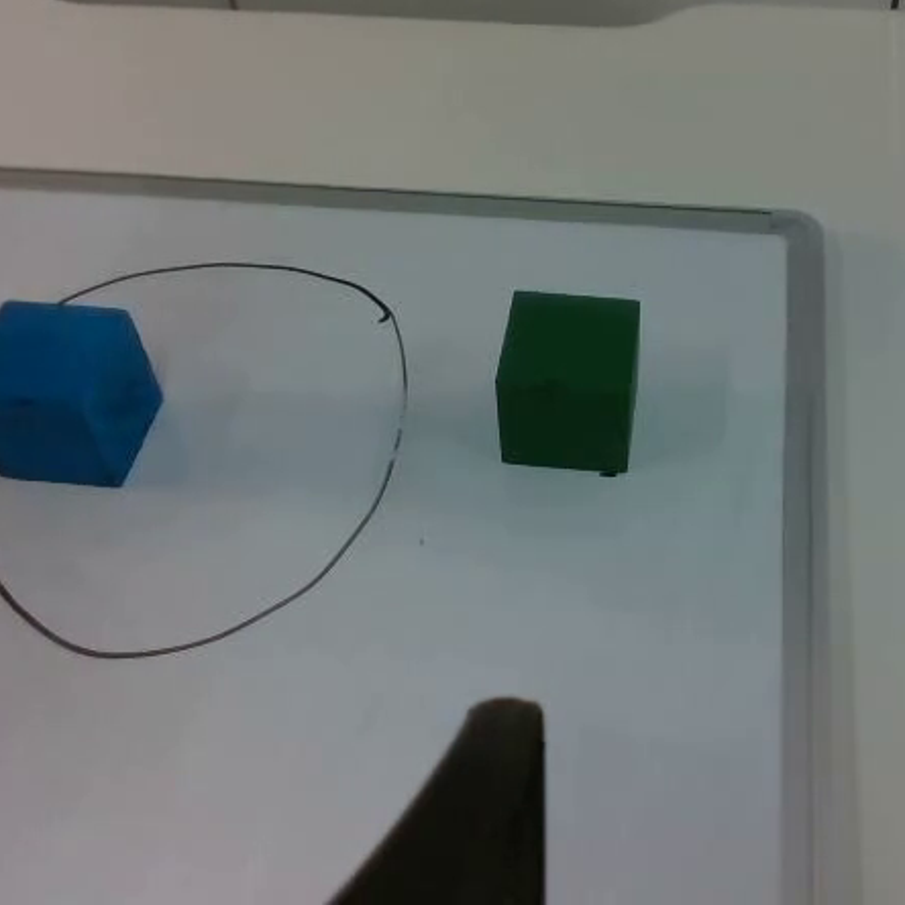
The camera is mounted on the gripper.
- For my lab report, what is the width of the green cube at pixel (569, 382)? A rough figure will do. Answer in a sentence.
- From the image, the width of the green cube at pixel (569, 382) is estimated at 5 centimeters.
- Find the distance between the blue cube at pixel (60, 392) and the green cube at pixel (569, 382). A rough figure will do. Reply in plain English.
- Straight-line distance, the blue cube at pixel (60, 392) to the green cube at pixel (569, 382): 18 centimeters.
